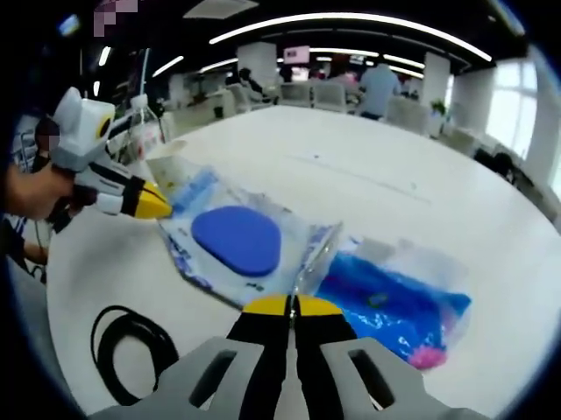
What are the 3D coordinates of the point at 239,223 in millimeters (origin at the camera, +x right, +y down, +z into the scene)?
(-54, 12, 200)

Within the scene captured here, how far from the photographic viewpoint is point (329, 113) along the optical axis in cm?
76.5

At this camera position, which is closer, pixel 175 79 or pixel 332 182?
pixel 332 182

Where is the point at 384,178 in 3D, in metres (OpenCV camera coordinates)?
(0.173, -0.063, 0.301)

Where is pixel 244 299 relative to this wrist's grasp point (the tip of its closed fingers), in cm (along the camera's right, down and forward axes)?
(-4.7, 1.6, 1.0)

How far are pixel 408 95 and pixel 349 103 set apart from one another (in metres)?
3.416

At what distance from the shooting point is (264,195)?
0.235 meters

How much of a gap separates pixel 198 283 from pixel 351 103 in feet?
8.603

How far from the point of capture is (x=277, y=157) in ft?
1.179

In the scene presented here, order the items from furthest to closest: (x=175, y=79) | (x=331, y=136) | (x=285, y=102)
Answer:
(x=175, y=79)
(x=285, y=102)
(x=331, y=136)

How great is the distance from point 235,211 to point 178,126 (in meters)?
4.840

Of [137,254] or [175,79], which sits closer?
[137,254]

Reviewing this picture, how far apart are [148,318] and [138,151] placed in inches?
10.82

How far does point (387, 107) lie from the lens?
1.470 metres

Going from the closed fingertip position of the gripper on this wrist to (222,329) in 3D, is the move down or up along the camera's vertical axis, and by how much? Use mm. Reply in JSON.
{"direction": "down", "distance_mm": 39}

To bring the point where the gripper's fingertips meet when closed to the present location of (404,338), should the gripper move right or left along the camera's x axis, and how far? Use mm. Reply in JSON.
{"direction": "right", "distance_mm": 79}

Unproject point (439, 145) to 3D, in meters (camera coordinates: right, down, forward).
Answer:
(0.636, -0.284, 0.550)

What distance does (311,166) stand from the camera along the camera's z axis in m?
0.326

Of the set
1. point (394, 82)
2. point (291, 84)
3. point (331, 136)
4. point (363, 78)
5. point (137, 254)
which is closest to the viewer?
point (137, 254)

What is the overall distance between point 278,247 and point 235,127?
1.778 ft

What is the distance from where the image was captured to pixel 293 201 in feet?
0.811

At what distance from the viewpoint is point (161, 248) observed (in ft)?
0.596

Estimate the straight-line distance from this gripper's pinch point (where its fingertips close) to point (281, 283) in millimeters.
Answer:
29

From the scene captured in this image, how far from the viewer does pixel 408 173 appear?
1.051 feet

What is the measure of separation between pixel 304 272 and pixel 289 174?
19.2 cm

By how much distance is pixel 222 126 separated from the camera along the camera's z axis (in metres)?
0.603
